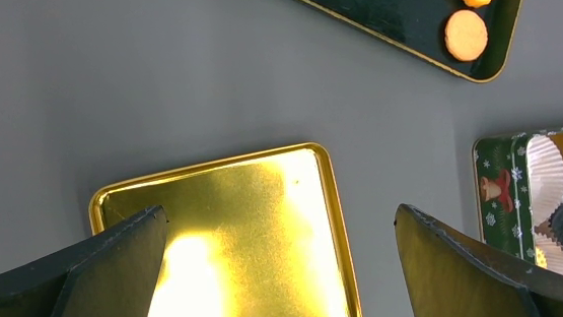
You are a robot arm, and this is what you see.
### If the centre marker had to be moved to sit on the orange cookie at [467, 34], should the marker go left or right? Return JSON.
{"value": "right"}

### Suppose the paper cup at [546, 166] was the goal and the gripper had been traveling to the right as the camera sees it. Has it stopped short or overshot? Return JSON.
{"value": "stopped short"}

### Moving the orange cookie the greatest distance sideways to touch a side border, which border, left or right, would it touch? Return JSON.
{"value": "left"}

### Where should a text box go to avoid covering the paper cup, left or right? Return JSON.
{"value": "left"}

